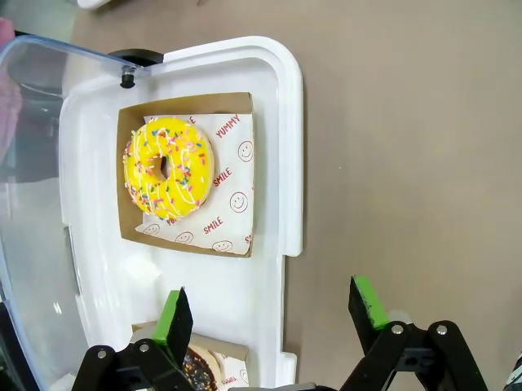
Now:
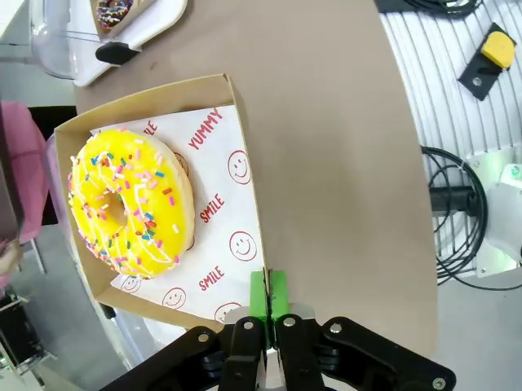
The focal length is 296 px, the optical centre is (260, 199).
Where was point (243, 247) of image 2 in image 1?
moved
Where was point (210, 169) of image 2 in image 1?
moved
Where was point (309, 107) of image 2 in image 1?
[453, 150]
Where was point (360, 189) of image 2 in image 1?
[475, 290]
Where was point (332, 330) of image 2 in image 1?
on the gripper
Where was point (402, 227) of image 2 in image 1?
[496, 345]
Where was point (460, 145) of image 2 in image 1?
out of view
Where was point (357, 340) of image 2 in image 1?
on the gripper
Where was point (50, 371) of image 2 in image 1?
out of view
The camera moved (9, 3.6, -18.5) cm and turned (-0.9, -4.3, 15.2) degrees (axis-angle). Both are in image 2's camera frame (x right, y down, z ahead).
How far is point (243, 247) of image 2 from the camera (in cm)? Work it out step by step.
Same point in image 1: it moved, so can't triangulate
Estimated depth ~ 16.2 cm
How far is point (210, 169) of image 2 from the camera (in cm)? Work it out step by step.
Same point in image 1: it moved, so can't triangulate
Estimated depth ~ 15.7 cm
